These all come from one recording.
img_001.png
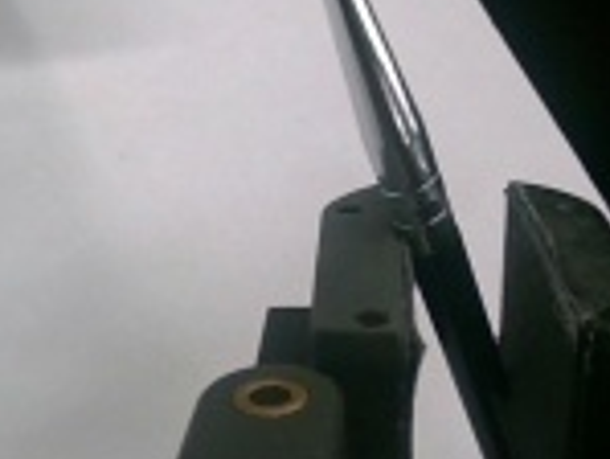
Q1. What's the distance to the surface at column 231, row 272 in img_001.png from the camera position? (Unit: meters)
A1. about 0.259 m

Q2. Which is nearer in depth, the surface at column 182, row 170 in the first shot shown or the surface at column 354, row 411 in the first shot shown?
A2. the surface at column 354, row 411 in the first shot shown

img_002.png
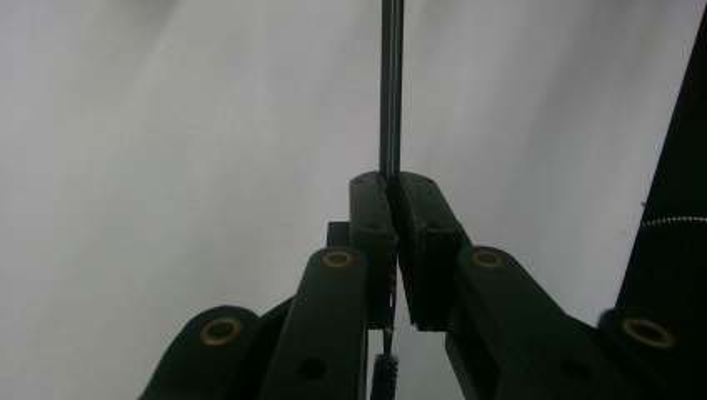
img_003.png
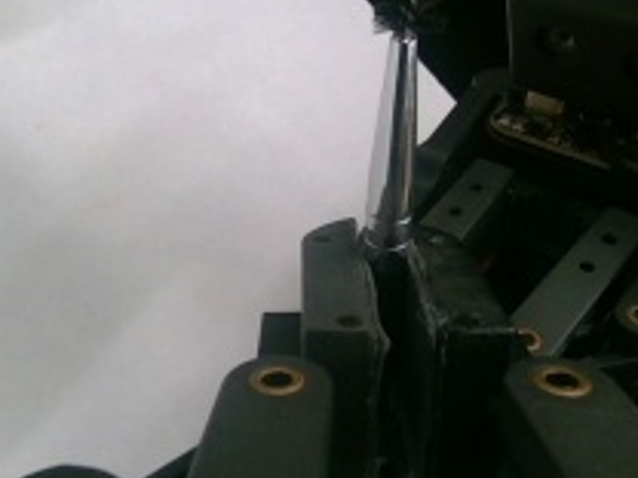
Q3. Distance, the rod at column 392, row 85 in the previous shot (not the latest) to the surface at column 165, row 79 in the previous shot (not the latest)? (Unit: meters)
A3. about 0.141 m

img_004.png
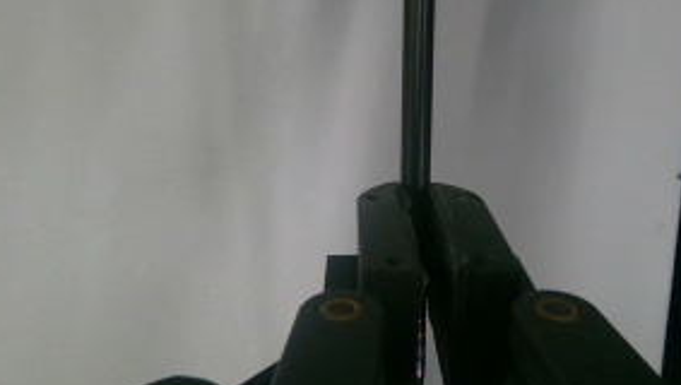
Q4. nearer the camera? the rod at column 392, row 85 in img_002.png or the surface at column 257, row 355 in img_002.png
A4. the surface at column 257, row 355 in img_002.png

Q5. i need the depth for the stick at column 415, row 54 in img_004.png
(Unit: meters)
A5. about 0.101 m

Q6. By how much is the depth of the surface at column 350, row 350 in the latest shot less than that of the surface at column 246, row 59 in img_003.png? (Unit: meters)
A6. 0.260 m

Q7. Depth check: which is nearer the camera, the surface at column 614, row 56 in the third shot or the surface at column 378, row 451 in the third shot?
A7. the surface at column 378, row 451 in the third shot

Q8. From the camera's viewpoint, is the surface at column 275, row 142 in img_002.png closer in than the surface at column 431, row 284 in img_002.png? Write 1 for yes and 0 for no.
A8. 0

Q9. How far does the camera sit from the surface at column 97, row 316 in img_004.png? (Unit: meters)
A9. about 0.159 m

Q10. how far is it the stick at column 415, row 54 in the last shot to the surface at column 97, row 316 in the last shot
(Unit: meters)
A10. about 0.123 m

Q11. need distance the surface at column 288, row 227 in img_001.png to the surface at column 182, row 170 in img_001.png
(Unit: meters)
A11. about 0.041 m

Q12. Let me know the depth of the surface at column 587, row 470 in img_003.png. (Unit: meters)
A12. about 0.059 m

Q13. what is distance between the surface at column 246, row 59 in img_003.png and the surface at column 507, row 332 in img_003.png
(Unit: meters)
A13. about 0.271 m

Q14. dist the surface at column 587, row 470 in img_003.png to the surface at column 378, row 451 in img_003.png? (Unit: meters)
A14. about 0.036 m

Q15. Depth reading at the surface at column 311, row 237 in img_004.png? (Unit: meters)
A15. about 0.167 m

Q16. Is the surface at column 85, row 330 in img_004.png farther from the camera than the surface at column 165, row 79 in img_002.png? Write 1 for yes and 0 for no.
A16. 0

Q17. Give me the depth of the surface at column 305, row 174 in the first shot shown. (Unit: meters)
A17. about 0.304 m

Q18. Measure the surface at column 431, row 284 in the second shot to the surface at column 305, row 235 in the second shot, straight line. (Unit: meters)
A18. about 0.109 m

